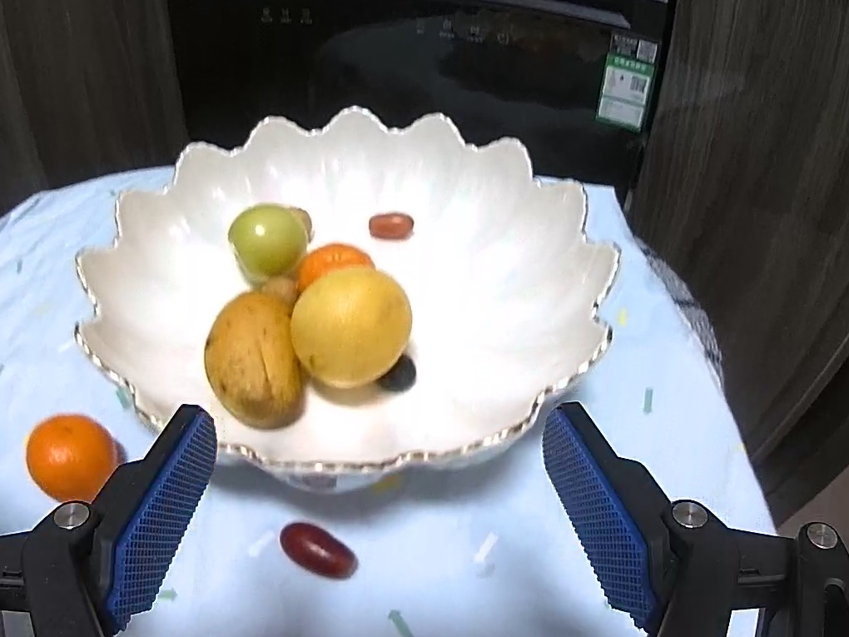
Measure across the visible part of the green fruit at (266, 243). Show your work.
Real size ≈ 4.6 cm
Opposite edges: (233, 249), (309, 237)
Size in the image = √((309 − 233)² + (249 − 237)²) = 77 px
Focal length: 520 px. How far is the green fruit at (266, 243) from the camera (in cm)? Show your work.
Distance from the camera = focal length × real size / size in the image = 520 × 4.6 / 77 = 31.1 cm
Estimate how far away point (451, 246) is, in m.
0.338
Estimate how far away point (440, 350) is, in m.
0.277
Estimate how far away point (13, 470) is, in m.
0.209
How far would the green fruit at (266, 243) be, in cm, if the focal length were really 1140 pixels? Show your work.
Distance from the camera = focal length × real size / size in the image = 1140 × 4.6 / 77 = 68.1 cm
